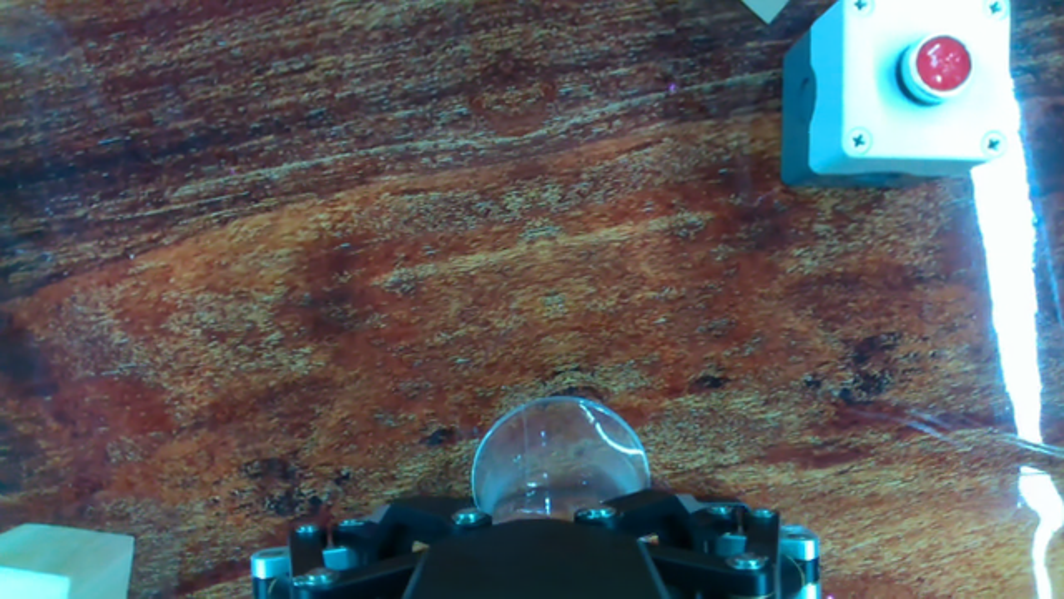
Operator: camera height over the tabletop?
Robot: The camera is at 16.0 inches.
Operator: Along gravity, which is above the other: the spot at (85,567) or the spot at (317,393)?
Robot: The spot at (85,567) is higher.
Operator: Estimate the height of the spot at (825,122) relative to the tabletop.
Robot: It's 2.5 inches up.
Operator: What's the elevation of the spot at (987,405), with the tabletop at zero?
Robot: It's 0.0 inches up.
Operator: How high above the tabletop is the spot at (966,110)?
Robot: It's 3.3 inches up.
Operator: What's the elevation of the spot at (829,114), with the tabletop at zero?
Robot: It's 2.7 inches up.
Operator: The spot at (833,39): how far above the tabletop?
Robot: It's 2.7 inches up.
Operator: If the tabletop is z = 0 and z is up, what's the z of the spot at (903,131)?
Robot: Its height is 3.3 inches.
